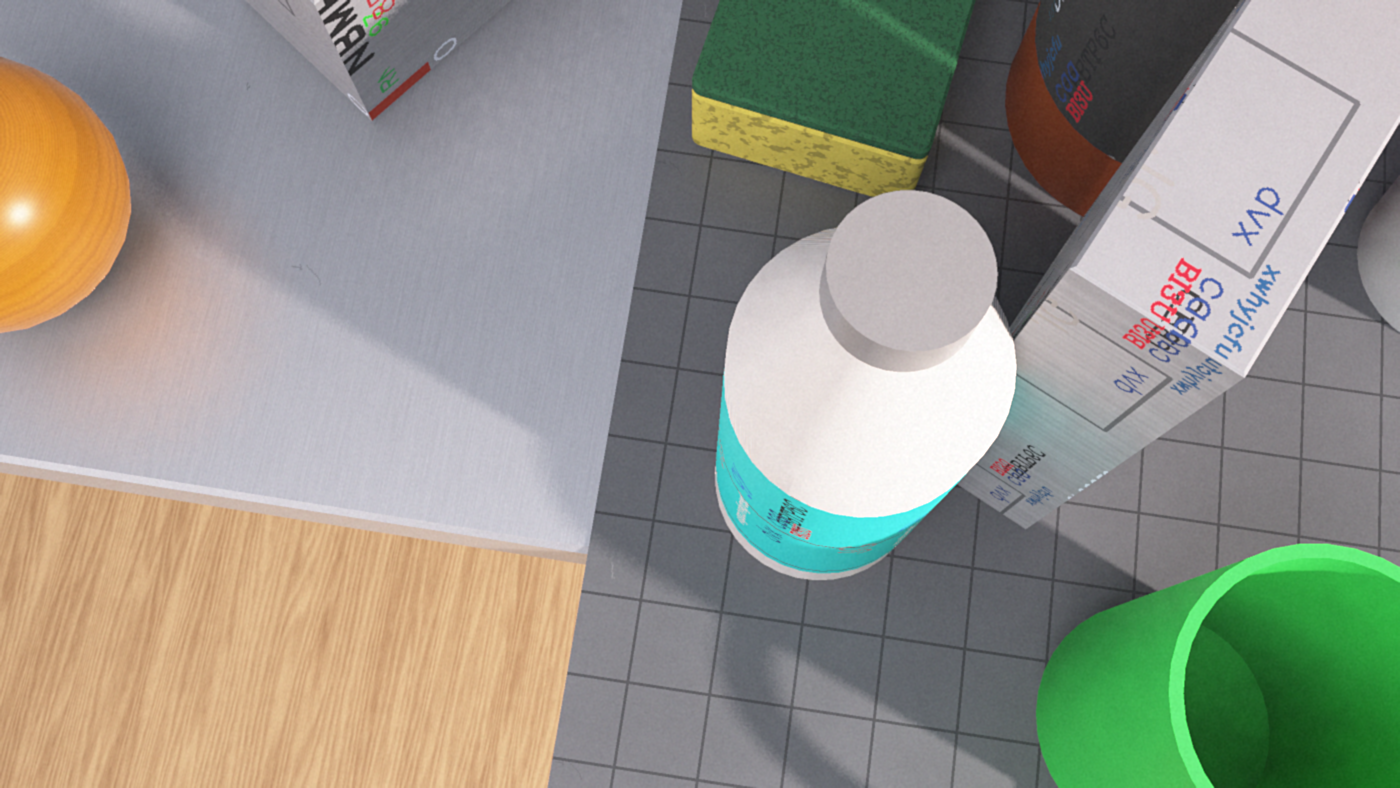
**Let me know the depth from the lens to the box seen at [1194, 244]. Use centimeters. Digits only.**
25.0

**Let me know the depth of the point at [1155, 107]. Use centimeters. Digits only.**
36.0

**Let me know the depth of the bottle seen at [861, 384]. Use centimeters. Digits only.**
25.4

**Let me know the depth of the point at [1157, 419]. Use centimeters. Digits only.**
28.2

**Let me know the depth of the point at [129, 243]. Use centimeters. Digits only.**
42.6

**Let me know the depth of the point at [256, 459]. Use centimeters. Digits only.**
40.8

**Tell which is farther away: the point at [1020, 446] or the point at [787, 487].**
point at [1020, 446]

